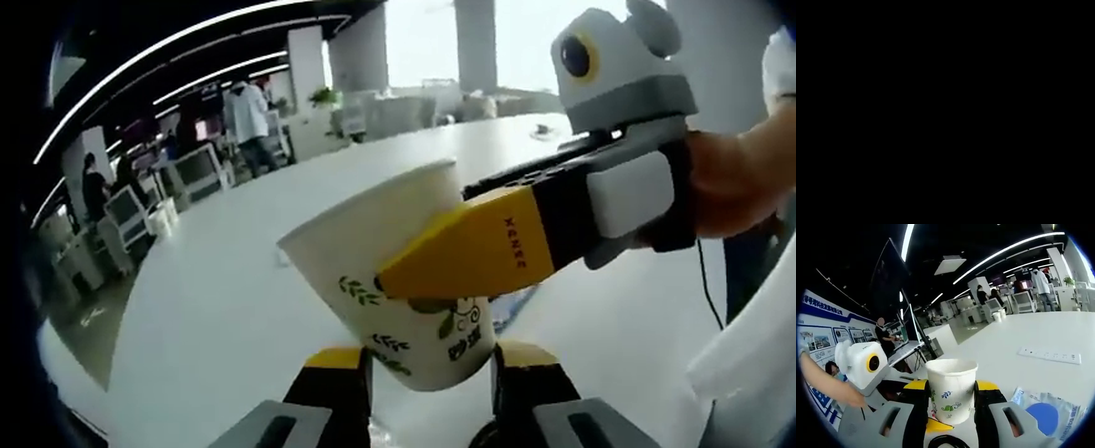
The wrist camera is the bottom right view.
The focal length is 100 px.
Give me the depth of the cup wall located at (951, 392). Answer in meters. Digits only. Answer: 0.09
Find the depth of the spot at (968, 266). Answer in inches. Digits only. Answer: 143
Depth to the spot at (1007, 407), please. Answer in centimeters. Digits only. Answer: 5
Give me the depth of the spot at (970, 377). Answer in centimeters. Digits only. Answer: 9
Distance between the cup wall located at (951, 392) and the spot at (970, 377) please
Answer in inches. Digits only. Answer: 1
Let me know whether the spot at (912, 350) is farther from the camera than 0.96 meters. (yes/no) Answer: no
